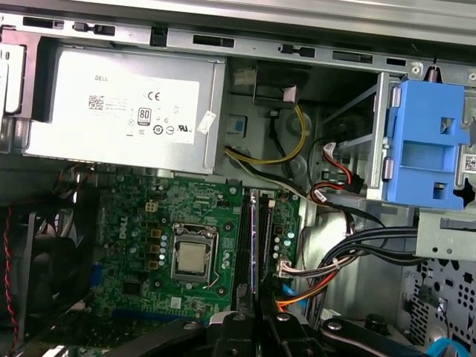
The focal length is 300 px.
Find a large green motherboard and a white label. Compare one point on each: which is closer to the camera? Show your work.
Large green motherboard: at (169, 230), depth ≈ 34.2 cm
White label: at (207, 120), depth ≈ 20.1 cm
Comparison: 20.1 < 34.2
Closer to the camera: white label
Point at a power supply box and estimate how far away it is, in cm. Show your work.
Position in the image: (132, 108)
Edge pixels: (51, 98), (218, 116)
Size in the image = √((218 - 51)² + (116 - 98)²) = 168 px
Physical size ≈ 11.6 cm
Distance from the camera = focal length · physical size / size in the image = 300 · 11.6 / 168 = 20.7 cm
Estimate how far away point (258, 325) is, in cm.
12.1
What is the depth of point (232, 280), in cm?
34.2
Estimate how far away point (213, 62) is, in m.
0.200
